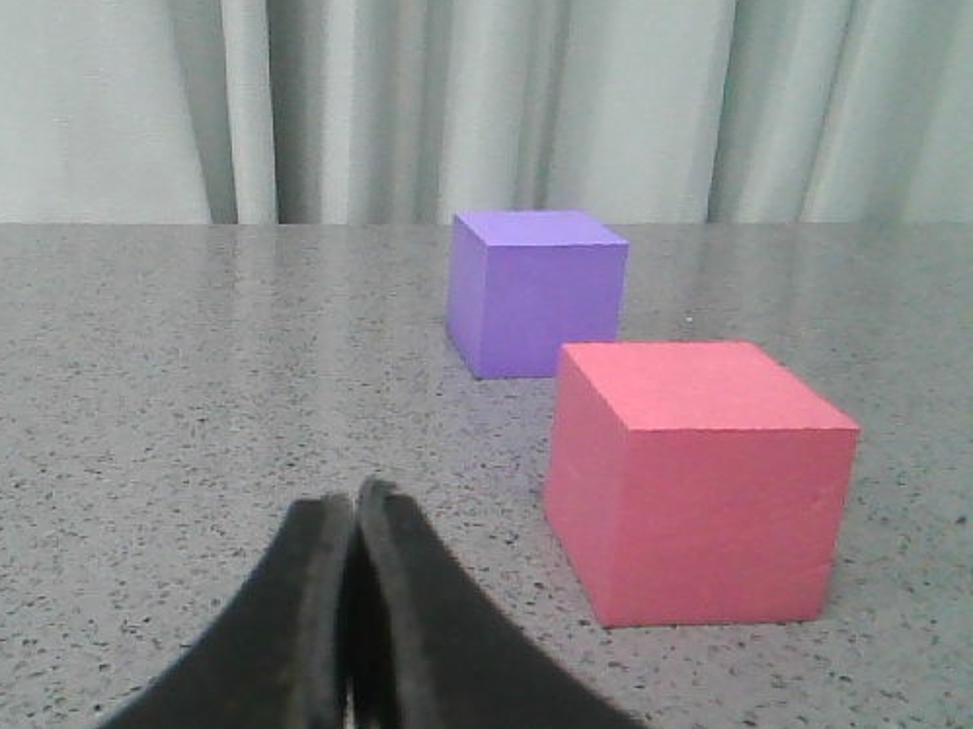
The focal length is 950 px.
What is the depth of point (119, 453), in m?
0.342
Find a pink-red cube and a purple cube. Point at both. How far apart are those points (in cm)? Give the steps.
Pink-red cube: at (702, 466), depth ≈ 24.1 cm
Purple cube: at (537, 277), depth ≈ 39.7 cm
Offset across the image ≈ 5.8 cm
Depth offset = 39.7 − 24.1 = 15.6 cm
Straight-line distance = √(offset across the image² + depth offset²) = √(5.8² + 15.6²) = 16.6 cm
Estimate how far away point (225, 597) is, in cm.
26.5
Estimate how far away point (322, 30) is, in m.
0.639
